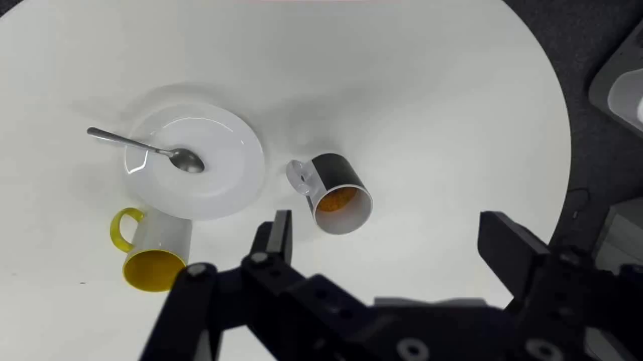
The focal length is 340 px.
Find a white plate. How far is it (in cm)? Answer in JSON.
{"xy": [221, 193], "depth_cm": 53.7}
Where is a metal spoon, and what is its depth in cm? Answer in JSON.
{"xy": [185, 160], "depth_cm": 48.8}
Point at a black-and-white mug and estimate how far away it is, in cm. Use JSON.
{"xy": [333, 171], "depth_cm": 49.6}
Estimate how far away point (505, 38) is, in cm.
51.1
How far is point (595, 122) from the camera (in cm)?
172.3
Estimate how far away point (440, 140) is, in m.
0.58
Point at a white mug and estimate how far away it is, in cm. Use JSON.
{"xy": [163, 233], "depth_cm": 48.3}
